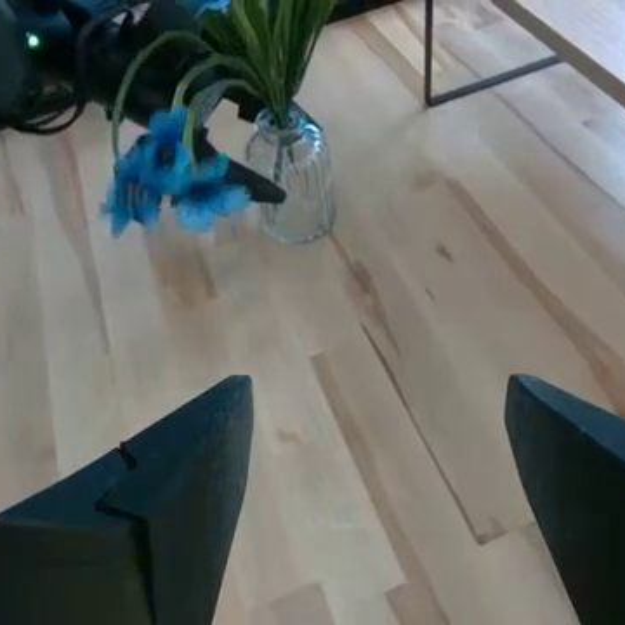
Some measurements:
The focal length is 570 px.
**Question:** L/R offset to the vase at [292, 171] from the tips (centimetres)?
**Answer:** left 4.5 cm

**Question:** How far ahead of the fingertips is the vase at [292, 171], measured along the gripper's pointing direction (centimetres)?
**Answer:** roughly 31.4 cm

